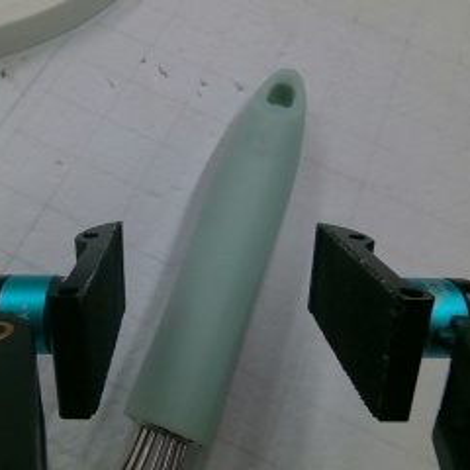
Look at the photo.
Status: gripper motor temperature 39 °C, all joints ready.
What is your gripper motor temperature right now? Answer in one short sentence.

My gripper motor temperature is 39 °C.

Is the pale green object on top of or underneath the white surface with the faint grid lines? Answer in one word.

On

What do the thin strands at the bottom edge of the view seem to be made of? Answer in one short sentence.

They seem to be made of metal wire.

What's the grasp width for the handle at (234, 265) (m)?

0.023 m

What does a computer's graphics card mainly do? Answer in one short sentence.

It processes and renders the images shown on a screen.

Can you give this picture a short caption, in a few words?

Green-handled utensil between gripper jaws

